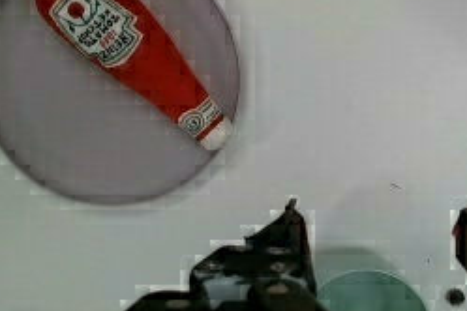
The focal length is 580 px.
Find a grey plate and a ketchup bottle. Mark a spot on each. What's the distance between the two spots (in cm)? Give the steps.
Grey plate: pixel (53, 154), depth ≈ 52.3 cm
Ketchup bottle: pixel (132, 51), depth ≈ 48.3 cm
Offset in the image plane ≈ 11.8 cm
Depth offset = 52.3 - 48.3 = 4.0 cm
Total distance = sqrt(offset in the image plane^2 + depth offset^2) = sqrt(11.8^2 + 4.0^2) = 12.5 cm
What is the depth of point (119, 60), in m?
0.483
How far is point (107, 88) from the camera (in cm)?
52.3
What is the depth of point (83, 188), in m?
0.525
